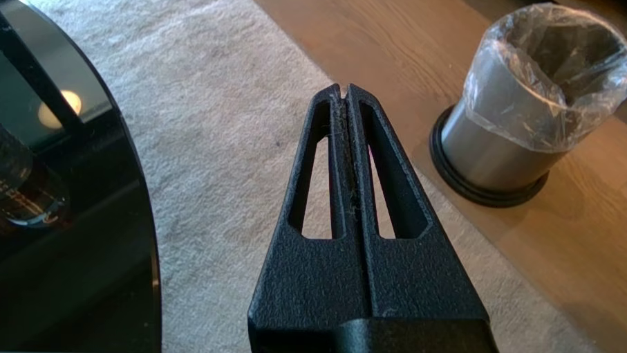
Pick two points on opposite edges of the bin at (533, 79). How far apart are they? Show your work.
Actual span: about 20.7 cm
Edge pixels: (499, 19), (572, 148)
Span in the image = sqrt((572 - 499)^2 + (148 - 19)^2) = 148 px
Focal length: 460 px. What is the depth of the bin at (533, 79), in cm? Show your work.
Distance from the camera = focal length * actual span / span in the image = 460 * 20.7 / 148 = 64.3 cm
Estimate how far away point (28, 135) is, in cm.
39.3
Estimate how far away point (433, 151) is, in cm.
88.8
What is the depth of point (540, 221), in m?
0.830
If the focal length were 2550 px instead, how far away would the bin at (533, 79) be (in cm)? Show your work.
Distance from the camera = focal length * actual span / span in the image = 2550 * 20.7 / 148 = 356.7 cm
